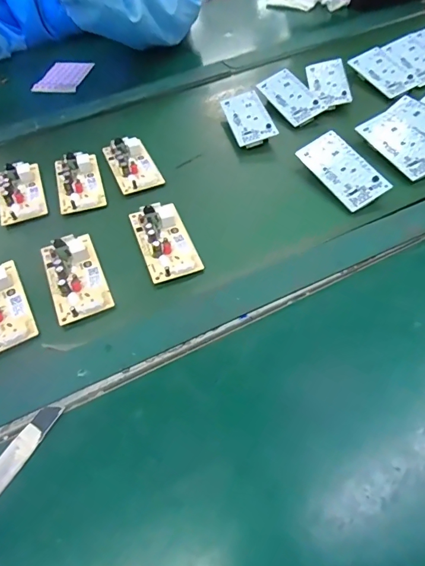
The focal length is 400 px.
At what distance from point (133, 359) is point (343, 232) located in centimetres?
26.6

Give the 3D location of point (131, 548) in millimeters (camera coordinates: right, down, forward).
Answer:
(-59, 195, 293)

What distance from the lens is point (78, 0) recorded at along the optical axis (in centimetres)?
58.9

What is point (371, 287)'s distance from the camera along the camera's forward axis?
39.4cm

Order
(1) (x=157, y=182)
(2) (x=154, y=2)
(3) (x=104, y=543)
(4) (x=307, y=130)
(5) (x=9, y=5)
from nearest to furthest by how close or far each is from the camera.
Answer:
(3) (x=104, y=543)
(1) (x=157, y=182)
(4) (x=307, y=130)
(2) (x=154, y=2)
(5) (x=9, y=5)

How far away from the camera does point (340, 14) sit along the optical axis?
2.702 feet

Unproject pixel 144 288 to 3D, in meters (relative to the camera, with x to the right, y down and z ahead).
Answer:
(-0.070, 0.005, 0.411)

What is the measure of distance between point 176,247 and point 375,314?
0.703ft

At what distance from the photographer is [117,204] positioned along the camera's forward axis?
49.2 centimetres

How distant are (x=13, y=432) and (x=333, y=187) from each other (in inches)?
16.34

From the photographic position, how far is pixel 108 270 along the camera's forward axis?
0.428 metres

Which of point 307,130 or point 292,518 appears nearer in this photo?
point 292,518

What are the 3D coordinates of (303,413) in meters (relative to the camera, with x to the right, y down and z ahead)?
(0.075, 0.109, 0.331)

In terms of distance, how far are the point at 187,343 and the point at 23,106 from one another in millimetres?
552

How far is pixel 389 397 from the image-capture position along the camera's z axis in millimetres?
335

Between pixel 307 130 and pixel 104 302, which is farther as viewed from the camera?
pixel 307 130

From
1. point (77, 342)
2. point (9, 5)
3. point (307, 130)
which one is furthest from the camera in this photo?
point (9, 5)

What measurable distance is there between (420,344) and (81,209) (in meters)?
0.399

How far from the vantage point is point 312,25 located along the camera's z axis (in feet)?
2.769

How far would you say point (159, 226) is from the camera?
45.2 centimetres

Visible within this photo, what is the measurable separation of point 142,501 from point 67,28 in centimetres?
90.0

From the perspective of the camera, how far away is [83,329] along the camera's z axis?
387 millimetres

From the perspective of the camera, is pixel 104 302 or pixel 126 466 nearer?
pixel 126 466
